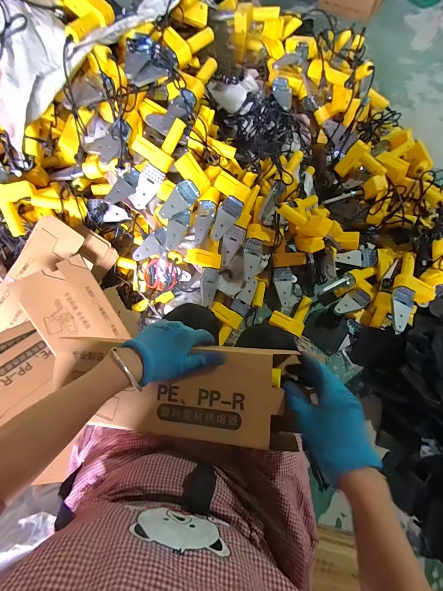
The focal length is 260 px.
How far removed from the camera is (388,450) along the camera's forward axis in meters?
0.78

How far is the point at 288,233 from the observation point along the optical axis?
0.97 meters

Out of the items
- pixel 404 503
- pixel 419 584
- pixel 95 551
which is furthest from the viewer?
pixel 404 503

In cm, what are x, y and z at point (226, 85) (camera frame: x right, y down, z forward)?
(1.7, -74.0, 92.9)

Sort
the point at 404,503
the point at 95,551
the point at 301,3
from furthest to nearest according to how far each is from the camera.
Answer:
1. the point at 301,3
2. the point at 404,503
3. the point at 95,551

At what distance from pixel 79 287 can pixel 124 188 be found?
1.113 ft

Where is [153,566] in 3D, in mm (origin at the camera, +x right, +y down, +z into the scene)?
(-54, 217, 210)

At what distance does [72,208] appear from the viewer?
2.682ft

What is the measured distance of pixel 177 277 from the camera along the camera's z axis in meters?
0.89

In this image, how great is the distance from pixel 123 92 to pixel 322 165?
0.75m

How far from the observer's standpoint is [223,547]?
256 mm

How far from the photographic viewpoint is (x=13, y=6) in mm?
641

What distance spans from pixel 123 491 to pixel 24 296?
0.61 m

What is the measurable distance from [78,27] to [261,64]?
67.1 centimetres

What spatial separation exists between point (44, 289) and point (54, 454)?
546 millimetres

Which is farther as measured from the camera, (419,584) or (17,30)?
(17,30)

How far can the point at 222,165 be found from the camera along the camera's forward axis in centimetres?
82.8

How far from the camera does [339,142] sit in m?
0.94

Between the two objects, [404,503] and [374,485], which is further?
[404,503]

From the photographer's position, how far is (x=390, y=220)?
0.91 m

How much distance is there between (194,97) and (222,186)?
10.58 inches

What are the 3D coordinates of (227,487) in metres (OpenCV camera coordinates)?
(0.009, 0.280, 0.384)

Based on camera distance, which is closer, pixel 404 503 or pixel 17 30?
pixel 17 30
